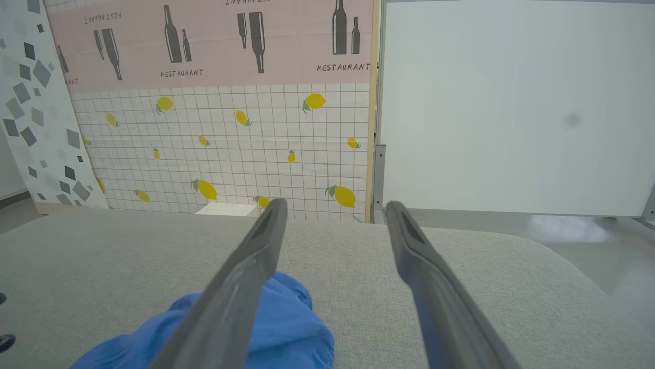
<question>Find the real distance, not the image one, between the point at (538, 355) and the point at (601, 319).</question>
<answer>11.6 centimeters</answer>
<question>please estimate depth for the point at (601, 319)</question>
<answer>26.5 centimeters</answer>
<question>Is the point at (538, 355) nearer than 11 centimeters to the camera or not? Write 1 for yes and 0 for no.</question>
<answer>0</answer>
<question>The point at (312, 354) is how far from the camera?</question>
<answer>20.8 centimeters</answer>
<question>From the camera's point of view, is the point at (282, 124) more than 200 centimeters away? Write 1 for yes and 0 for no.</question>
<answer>0</answer>
